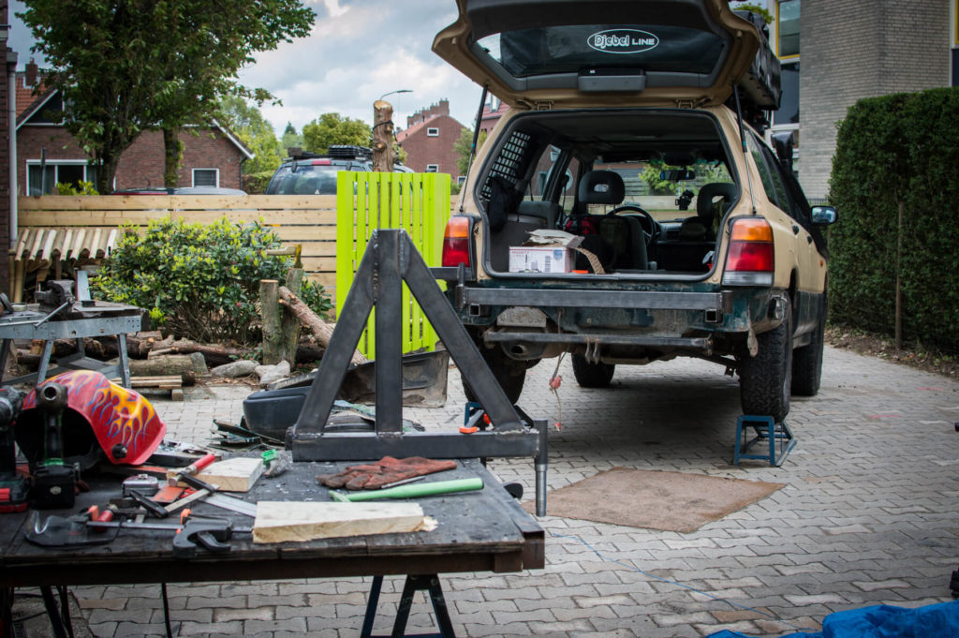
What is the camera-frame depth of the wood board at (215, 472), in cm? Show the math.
Edges: (166, 473), (262, 473)
Real size parallel to the image plane ~ 29.0 cm
Size in the image = 262 - 166 = 96 px
Focal length ~ 970 px
Depth = focal length * real size / size in the image = 970 * 29.0 / 96 = 293.0 cm
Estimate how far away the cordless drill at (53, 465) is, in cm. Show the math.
Edges: (55, 382), (55, 508)
Real size parallel to the image plane ~ 35.3 cm
Size in the image = 508 - 382 = 126 px
Depth = focal length * real size / size in the image = 970 * 35.3 / 126 = 271.8 cm
